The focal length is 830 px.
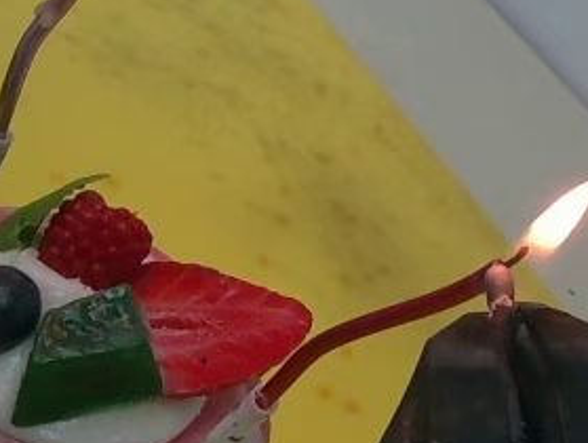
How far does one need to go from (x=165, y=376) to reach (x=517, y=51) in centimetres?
55.3

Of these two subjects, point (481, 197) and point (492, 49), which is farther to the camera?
point (492, 49)

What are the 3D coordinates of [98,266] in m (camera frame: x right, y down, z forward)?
(-0.028, 0.007, 0.127)

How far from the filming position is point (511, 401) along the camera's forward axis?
0.236 feet

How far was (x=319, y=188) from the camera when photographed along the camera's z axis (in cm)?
35.6

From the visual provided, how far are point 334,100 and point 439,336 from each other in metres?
0.340

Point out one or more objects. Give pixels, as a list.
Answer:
- short match stub (498, 287)

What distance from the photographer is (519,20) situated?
0.692 metres

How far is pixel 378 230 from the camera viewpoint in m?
0.357

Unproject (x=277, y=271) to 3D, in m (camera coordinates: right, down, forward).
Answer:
(-0.005, 0.018, 0.304)

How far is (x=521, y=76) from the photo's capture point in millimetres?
583

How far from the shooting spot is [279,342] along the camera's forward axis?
13.0 centimetres

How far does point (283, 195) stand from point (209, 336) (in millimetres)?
217

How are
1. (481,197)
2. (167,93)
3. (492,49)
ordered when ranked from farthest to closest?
(492,49)
(481,197)
(167,93)

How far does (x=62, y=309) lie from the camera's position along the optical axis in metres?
0.119

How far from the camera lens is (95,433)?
0.134 meters

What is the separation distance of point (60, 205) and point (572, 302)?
32.4 centimetres
